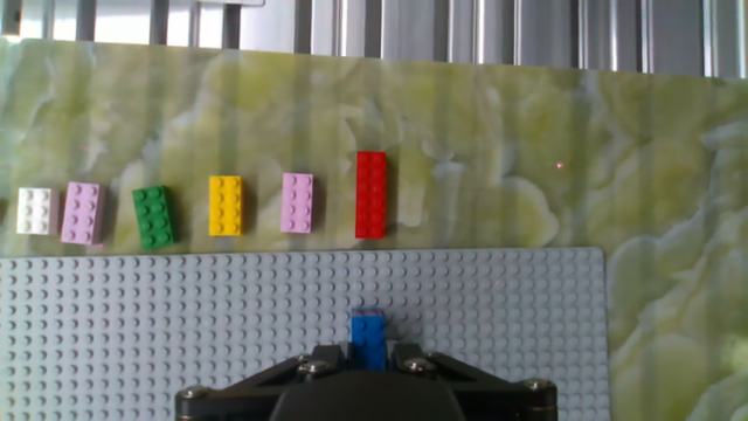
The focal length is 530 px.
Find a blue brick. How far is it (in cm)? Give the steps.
Pixel: (368, 331)
Endpoints: (351, 339), (385, 339)
Apparent size = 385 - 351 = 34 px
Physical size ~ 1.6 cm
Depth = focal length * physical size / apparent size = 530 * 1.6 / 34 = 24.9 cm
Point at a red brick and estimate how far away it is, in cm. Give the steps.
Pixel: (371, 192)
Endpoints: (371, 151), (371, 237)
Apparent size = 237 - 151 = 86 px
Physical size ~ 4.6 cm
Depth = focal length * physical size / apparent size = 530 * 4.6 / 86 = 28.3 cm
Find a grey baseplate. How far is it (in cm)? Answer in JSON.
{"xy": [175, 328], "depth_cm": 28.0}
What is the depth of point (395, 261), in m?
0.289
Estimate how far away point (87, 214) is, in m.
0.274
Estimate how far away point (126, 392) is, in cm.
27.6
